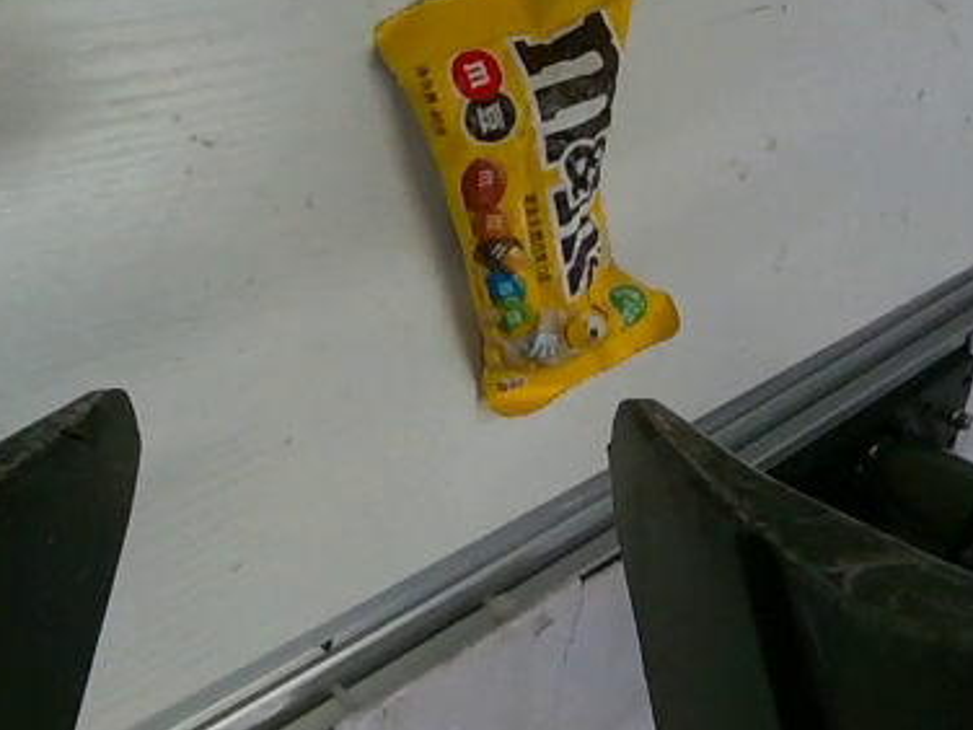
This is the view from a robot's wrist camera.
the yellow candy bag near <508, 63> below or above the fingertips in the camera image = above
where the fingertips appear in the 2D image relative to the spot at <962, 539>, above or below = above
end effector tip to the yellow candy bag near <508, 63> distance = 0.118 metres
